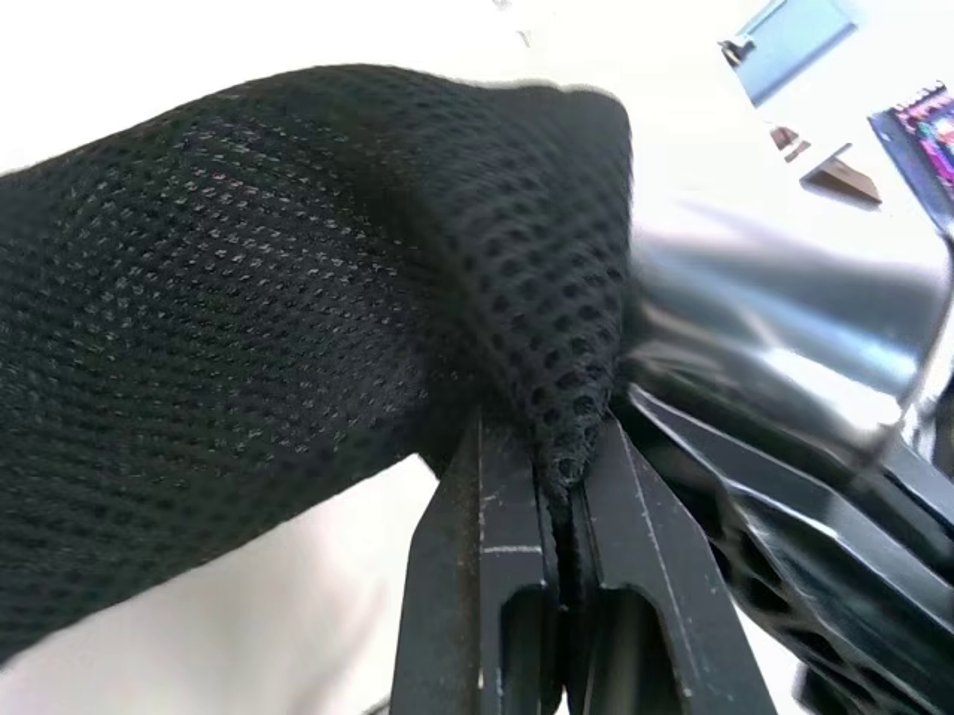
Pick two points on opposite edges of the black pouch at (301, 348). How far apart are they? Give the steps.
Actual size ~ 6.9 cm
Endpoints: (228, 88), (342, 490)
Apparent size = sqrt((342 - 228)**2 + (490 - 88)**2) = 418 px
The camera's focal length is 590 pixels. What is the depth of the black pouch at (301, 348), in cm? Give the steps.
Depth = focal length * actual size / apparent size = 590 * 6.9 / 418 = 9.7 cm
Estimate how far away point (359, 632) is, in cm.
16.5
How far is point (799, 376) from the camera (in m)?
0.082
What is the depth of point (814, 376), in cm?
8.2
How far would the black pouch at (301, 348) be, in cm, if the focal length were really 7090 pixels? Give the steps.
Depth = focal length * actual size / apparent size = 7090 * 6.9 / 418 = 117.0 cm
